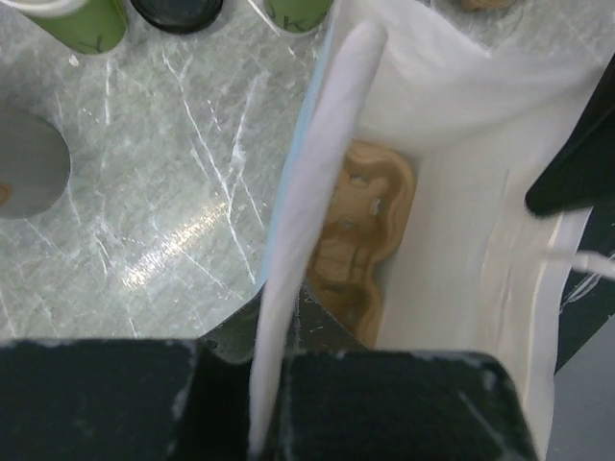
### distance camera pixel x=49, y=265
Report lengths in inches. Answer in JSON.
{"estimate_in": 14.4}

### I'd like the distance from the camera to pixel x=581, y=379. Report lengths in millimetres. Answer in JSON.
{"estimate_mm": 436}

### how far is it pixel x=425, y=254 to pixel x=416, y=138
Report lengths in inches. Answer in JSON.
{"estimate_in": 3.3}

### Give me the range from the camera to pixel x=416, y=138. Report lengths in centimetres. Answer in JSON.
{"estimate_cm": 27.4}

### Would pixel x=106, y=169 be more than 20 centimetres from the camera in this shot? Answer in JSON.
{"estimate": true}

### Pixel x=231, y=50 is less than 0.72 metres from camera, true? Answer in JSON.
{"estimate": true}

